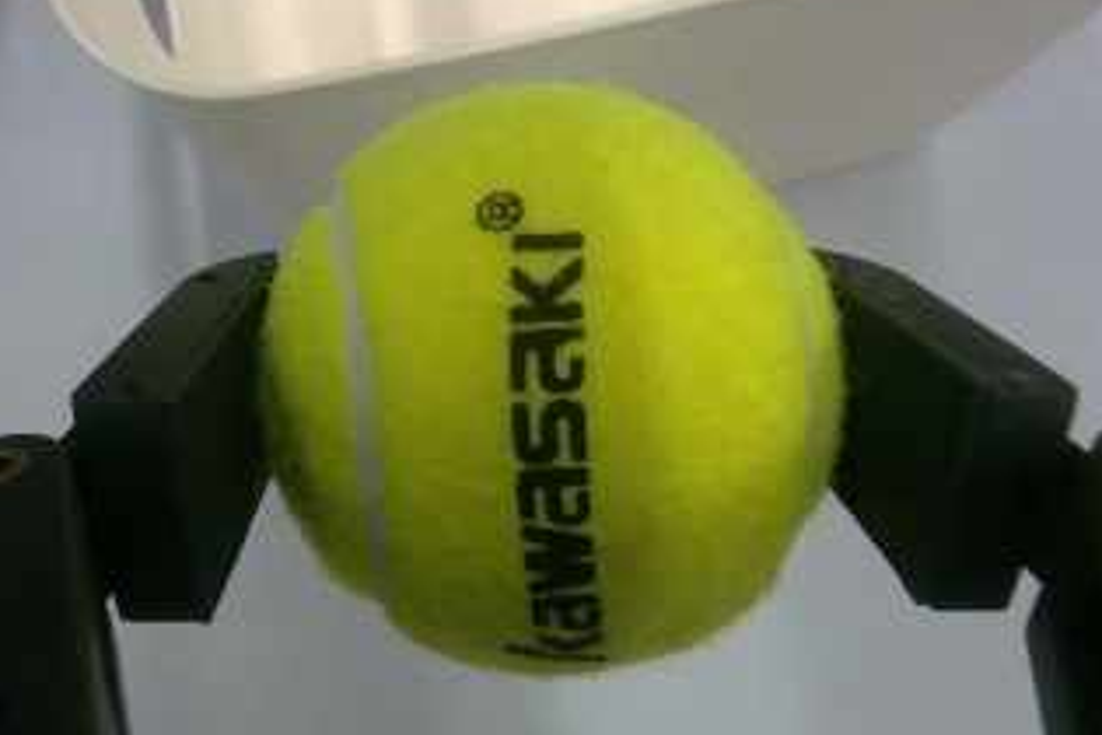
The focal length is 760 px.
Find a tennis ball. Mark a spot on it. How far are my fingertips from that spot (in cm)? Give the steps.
Where the fingertips would meet: pixel (541, 362), depth ≈ 11.2 cm
Tennis ball: pixel (551, 379), depth ≈ 6.9 cm
Forward = object depth - fingertip depth = 6.9 - 11.2 = -4.3 cm
Right of the fingertips ≈ -0.3 cm
Down from the fingertips ≈ -0.1 cm
Total distance = √(forward² + right² + down²) = √((-4.3)² + (-0.3)² + (-0.1)²) = 4.3 cm
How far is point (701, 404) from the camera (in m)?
0.070
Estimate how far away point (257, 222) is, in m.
0.282
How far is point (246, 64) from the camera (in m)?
0.273
